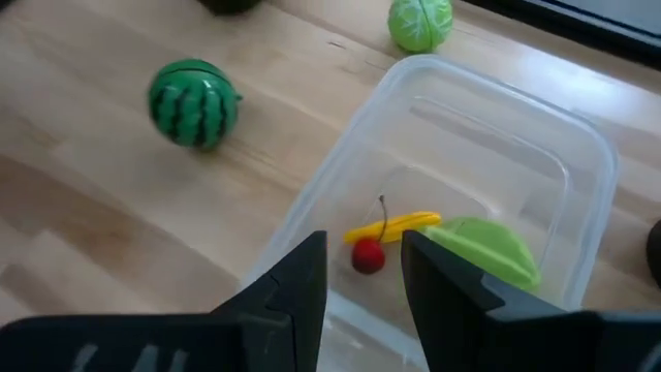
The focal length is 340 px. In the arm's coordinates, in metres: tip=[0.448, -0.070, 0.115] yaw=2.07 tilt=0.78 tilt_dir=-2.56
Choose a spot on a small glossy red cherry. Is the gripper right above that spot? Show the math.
Small glossy red cherry: at (368, 254)
Going straight down, the gripper lands at: (365, 291)
Gap right in the picture ≈ 0.003 m
Gap up in the picture ≈ 0.021 m
Picture right, in the arm's axes = (cos(yaw), sin(yaw)) = (cos(2.07), sin(2.07)) = (-0.479, 0.878)
Picture up, in the arm's axes = (-sin(yaw), cos(yaw)) = (-0.878, -0.479)
Move = gap right · picture right + gap up · picture up = 0.003 · (-0.479, 0.878) + 0.021 · (-0.878, -0.479) = (-0.020, -0.007) m
Target = tip + move = (0.448, -0.070) + (-0.020, -0.007) = (0.428, -0.077) m
Distance to move = √((-0.020)² + (-0.007)²) = 0.021 m
Lined up (within 0.02 m)? 0.021 ≥ 0.02, so no
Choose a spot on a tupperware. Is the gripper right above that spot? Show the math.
Tupperware: at (453, 196)
Going straight down, the gripper lands at: (365, 291)
Gap right in the picture ≈ 0.066 m
Gap up in the picture ≈ 0.064 m
Picture right, in the arm's axes = (cos(yaw), sin(yaw)) = (cos(2.07), sin(2.07)) = (-0.479, 0.878)
Picture up, in the arm's axes = (-sin(yaw), cos(yaw)) = (-0.878, -0.479)
Move = gap right · picture right + gap up · picture up = 0.066 · (-0.479, 0.878) + 0.064 · (-0.878, -0.479) = (-0.088, 0.027) m
Target = tip + move = (0.448, -0.070) + (-0.088, 0.027) = (0.360, -0.043) m
Distance to move = √((-0.088)² + 0.027²) = 0.092 m
Lined up (within 0.02 m)? 0.092 ≥ 0.02, so no
